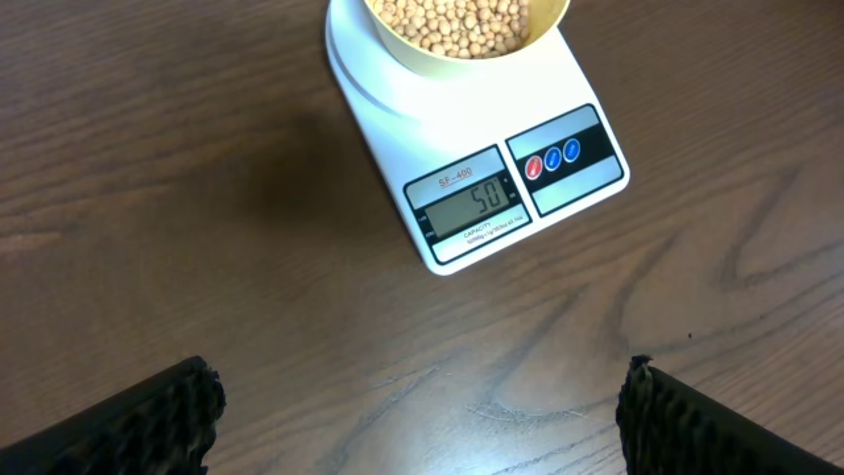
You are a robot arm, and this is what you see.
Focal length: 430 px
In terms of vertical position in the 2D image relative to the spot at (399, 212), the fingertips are further down.
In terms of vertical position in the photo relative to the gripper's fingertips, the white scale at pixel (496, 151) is further up.
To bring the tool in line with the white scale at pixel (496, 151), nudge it right.
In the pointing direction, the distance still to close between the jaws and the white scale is 0.199 m.
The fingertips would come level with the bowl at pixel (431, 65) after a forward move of 0.174 m.
